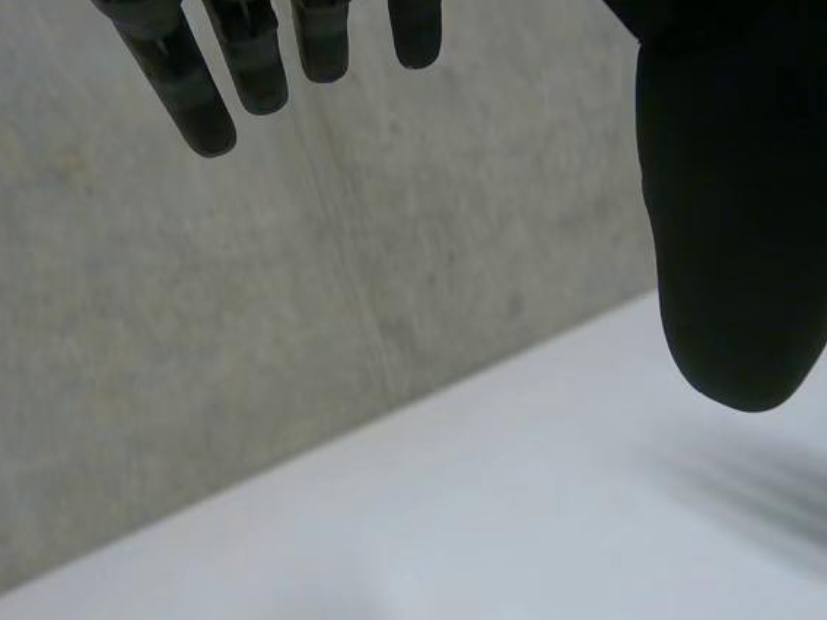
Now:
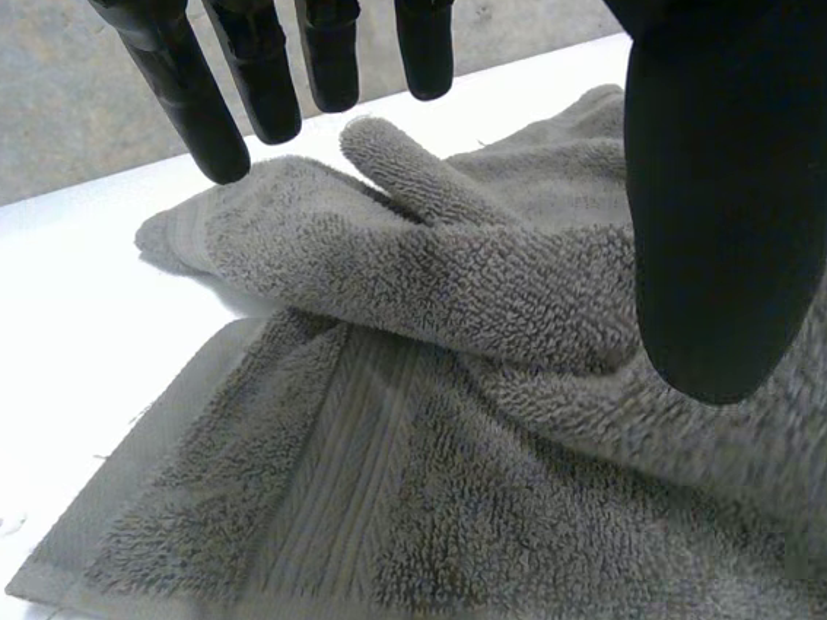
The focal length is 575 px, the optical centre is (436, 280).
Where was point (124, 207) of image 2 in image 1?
[188, 588]
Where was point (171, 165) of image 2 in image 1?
[227, 506]
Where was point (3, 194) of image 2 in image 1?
[55, 558]
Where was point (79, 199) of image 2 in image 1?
[136, 565]
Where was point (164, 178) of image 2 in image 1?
[223, 532]
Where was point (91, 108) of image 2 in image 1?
[149, 456]
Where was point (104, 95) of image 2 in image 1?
[162, 441]
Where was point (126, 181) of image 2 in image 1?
[183, 532]
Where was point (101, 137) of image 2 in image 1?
[157, 482]
